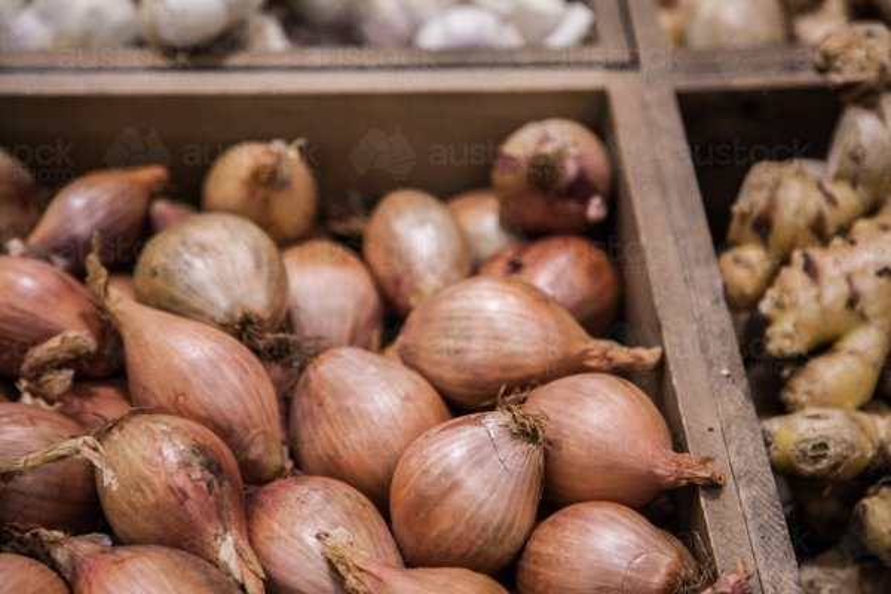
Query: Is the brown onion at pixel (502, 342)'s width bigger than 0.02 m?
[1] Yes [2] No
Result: 1
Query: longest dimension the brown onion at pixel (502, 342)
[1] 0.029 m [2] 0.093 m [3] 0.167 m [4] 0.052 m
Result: 2
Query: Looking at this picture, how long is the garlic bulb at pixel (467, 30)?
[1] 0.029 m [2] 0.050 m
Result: 2
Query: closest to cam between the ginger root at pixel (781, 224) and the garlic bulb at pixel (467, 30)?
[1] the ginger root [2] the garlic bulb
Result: 1
